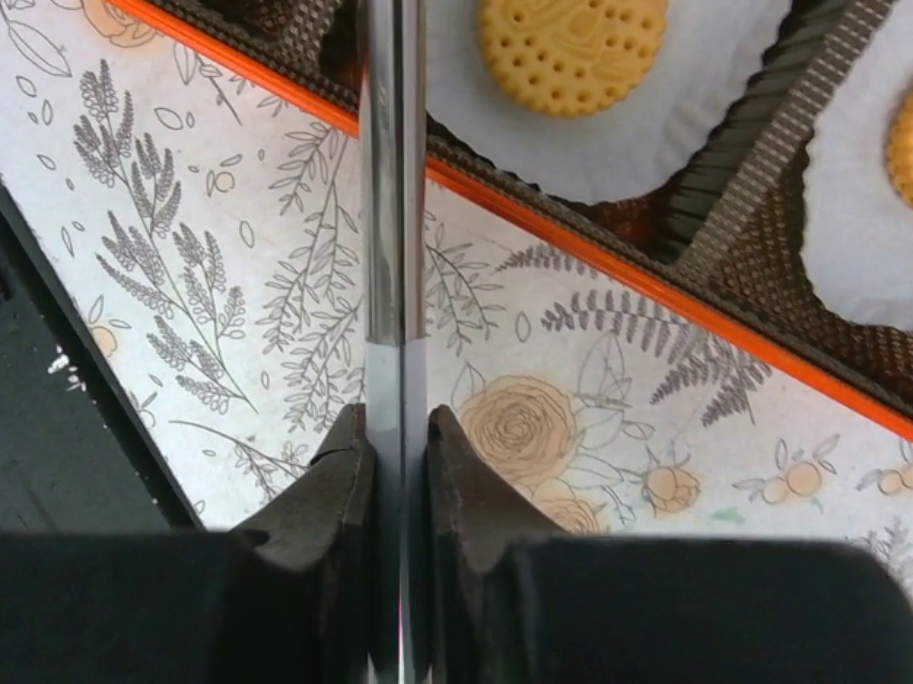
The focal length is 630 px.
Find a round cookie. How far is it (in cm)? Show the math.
Location: (570, 35)
Edges: (482, 51), (657, 51)
Size in the image = 657 - 482 = 175 px
Physical size ≈ 4.4 cm
Distance = focal length · physical size / size in the image = 630 · 4.4 / 175 = 15.8 cm
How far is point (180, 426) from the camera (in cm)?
21.1
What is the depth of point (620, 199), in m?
0.171
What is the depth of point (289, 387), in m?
0.207
